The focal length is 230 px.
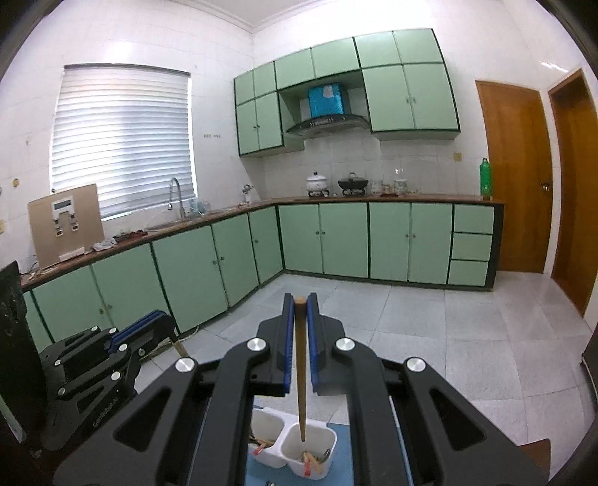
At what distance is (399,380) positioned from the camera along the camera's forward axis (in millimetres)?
64

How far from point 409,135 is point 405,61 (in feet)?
2.35

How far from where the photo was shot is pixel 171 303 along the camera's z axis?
4.400 feet

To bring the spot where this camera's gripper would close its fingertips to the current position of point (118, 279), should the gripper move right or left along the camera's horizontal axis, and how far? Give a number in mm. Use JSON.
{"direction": "left", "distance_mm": 1061}

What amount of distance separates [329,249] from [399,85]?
1.65 meters

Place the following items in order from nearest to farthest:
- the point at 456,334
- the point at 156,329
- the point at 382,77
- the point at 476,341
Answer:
the point at 156,329 → the point at 476,341 → the point at 456,334 → the point at 382,77

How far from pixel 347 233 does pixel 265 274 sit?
88.2 centimetres

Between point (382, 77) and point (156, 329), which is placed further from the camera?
point (382, 77)

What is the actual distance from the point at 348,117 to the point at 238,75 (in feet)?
5.53

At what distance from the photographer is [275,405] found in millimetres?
898

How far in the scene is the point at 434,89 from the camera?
130.6cm

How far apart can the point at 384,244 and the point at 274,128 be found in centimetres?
158.9

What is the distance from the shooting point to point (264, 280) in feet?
7.23

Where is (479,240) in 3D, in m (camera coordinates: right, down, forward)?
(1.433, -0.029, 1.412)

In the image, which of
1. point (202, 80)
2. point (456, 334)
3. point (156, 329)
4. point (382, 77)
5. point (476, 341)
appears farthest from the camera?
point (202, 80)

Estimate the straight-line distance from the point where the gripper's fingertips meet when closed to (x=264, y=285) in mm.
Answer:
2181

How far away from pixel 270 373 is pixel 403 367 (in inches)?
1.82

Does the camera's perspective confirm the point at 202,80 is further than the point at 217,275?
Yes

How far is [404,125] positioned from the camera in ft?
5.10

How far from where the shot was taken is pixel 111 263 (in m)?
0.98

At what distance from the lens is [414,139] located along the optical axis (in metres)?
1.87

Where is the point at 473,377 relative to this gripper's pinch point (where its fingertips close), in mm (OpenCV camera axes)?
(909, 656, 654)

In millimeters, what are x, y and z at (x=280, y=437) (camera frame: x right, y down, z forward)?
(-29, 287, 251)

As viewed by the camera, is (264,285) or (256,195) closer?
(264,285)

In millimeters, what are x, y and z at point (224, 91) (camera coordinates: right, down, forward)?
(-883, -1803, 2163)

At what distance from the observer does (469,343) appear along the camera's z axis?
1.02m

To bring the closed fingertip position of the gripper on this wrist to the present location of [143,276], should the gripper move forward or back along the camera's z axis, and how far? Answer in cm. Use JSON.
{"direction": "forward", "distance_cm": 104.0}
